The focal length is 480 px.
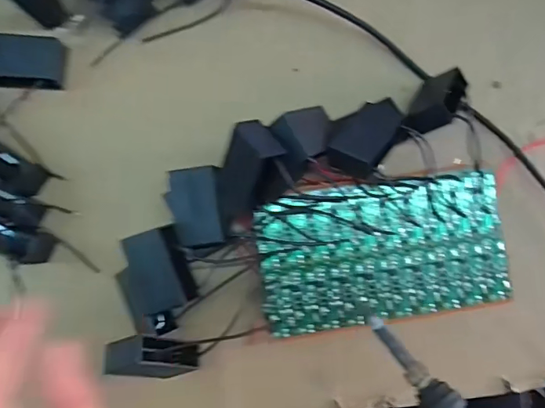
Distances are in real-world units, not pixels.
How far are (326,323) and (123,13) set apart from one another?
24.1 cm

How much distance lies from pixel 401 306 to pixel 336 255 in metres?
0.054

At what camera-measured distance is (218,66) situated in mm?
351

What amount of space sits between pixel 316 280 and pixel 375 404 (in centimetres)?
9.9

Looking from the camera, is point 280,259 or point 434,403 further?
point 280,259

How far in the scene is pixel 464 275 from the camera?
0.297 meters

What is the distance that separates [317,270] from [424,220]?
0.255ft

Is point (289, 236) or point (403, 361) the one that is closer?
point (403, 361)

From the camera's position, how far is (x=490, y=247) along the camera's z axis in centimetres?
29.8

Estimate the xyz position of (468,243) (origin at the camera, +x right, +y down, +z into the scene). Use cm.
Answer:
(13.1, 2.7, 30.0)

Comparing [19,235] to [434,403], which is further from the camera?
[19,235]

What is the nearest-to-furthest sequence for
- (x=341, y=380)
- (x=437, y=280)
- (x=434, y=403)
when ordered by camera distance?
1. (x=434, y=403)
2. (x=437, y=280)
3. (x=341, y=380)

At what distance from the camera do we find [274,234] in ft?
1.016

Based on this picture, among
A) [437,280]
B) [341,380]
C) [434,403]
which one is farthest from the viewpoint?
[341,380]

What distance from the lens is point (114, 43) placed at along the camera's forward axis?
34.1 cm

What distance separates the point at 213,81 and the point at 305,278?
15.5 centimetres

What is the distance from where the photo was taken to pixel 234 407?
32.8 cm

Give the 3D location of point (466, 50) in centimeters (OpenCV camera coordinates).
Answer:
(14.6, -11.4, 34.0)

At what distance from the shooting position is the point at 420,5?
34.9cm

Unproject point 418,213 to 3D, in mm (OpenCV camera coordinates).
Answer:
(98, 6, 303)

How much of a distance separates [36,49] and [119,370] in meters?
0.208

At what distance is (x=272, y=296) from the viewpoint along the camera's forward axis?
12.06 inches

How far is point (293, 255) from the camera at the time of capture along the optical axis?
0.307 meters
